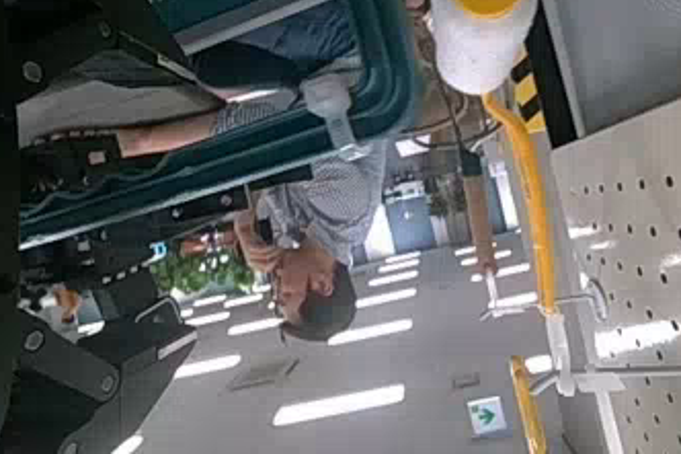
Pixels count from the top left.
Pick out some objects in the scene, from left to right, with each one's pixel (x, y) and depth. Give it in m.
ceiling light: [226, 362], 4.478 m
ceiling light: [392, 395], 3.518 m

